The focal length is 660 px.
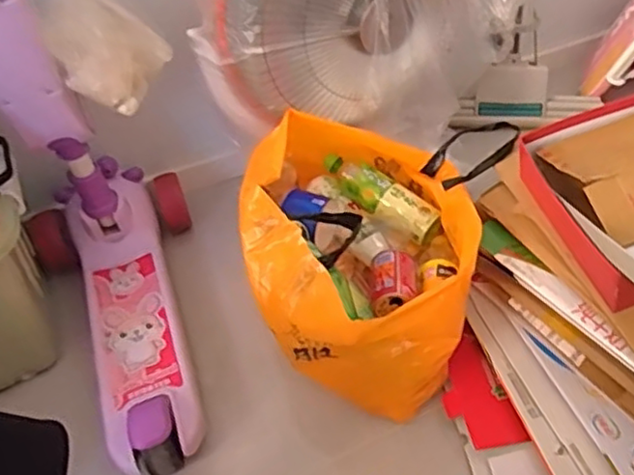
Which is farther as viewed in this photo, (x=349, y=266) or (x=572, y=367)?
(x=349, y=266)

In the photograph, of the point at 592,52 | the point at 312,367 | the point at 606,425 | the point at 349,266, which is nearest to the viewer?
the point at 606,425

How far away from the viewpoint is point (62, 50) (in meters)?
0.809

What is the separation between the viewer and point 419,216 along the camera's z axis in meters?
0.953

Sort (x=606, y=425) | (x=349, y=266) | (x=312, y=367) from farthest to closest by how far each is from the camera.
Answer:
(x=349, y=266)
(x=312, y=367)
(x=606, y=425)

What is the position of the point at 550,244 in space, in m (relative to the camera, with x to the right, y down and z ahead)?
(0.302, 0.010, 0.817)

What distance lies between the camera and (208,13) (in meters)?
0.868

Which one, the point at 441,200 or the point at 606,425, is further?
the point at 441,200

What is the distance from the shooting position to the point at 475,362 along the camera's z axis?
0.919m

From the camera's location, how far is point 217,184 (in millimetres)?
1268

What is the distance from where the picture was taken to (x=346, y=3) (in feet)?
2.948

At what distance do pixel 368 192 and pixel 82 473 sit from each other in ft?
1.885

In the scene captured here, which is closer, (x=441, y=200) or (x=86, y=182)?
(x=441, y=200)

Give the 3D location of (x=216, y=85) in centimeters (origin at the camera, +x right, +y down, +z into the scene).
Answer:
(-14.2, -22.2, 97.0)

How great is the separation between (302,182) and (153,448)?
0.422 meters

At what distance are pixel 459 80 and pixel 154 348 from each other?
27.02 inches

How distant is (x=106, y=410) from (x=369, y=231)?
0.417 metres

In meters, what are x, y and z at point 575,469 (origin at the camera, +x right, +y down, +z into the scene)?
(0.313, 0.280, 0.774)

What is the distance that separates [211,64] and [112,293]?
37.3 centimetres

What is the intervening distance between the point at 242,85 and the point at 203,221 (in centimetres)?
39.5

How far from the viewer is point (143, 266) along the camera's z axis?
3.495 ft

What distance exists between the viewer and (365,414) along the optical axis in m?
0.913

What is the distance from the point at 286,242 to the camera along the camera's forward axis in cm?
84.9
